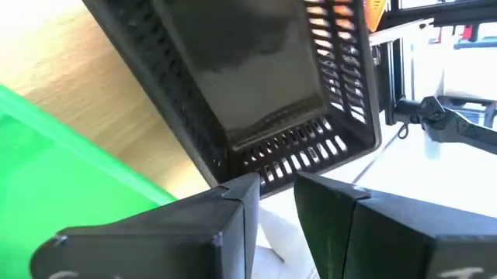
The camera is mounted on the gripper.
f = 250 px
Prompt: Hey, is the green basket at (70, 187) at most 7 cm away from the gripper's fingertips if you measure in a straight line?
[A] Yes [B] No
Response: B

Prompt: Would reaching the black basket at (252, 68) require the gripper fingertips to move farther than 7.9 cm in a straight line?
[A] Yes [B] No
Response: A

